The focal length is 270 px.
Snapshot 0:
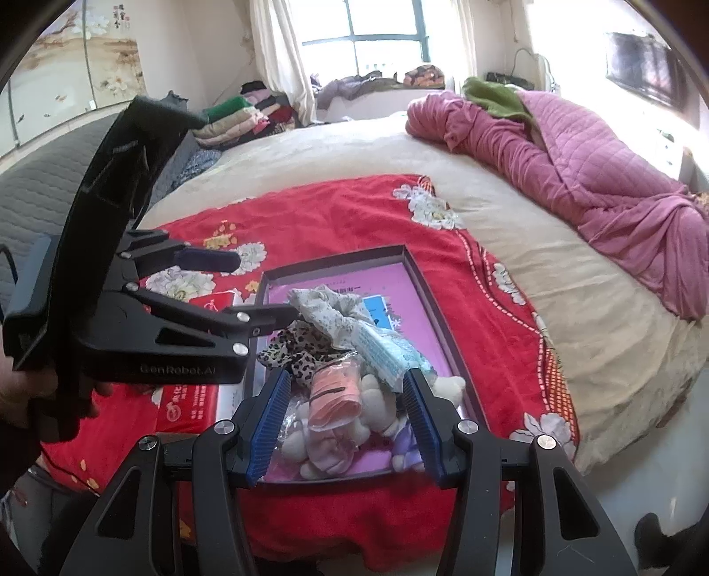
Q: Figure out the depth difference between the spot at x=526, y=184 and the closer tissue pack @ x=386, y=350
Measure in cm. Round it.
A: 33 cm.
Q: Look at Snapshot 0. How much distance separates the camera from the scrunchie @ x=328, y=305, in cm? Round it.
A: 28 cm.
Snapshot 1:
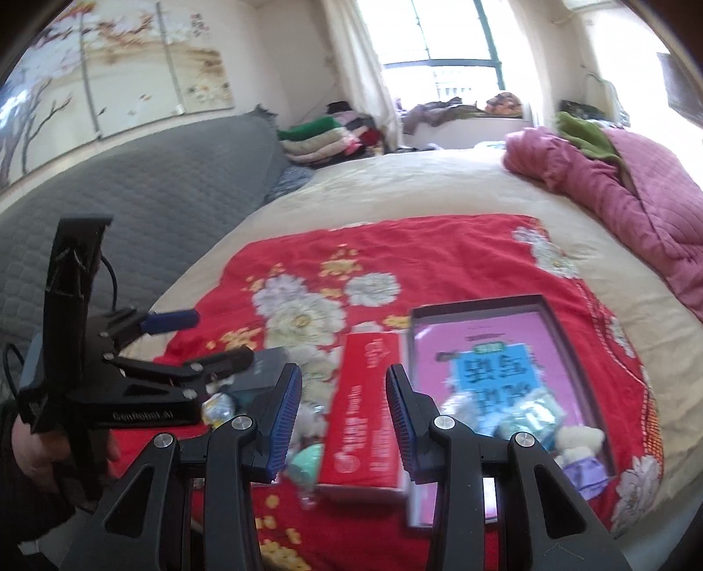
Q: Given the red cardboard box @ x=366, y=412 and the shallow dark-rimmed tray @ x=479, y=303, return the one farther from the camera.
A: The shallow dark-rimmed tray.
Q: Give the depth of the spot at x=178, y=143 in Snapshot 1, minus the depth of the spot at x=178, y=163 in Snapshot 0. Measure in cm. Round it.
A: -36 cm.
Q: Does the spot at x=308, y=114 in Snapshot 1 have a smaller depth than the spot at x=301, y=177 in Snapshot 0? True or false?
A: False.
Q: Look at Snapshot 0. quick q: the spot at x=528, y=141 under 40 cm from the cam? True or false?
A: False.
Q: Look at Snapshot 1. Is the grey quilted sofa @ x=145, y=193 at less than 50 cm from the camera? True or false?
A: False.
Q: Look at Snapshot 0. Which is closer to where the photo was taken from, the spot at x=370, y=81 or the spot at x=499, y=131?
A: The spot at x=499, y=131.
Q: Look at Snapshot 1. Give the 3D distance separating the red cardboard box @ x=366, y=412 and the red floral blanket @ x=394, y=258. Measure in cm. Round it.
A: 41 cm.
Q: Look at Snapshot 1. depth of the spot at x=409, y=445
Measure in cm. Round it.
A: 7 cm.
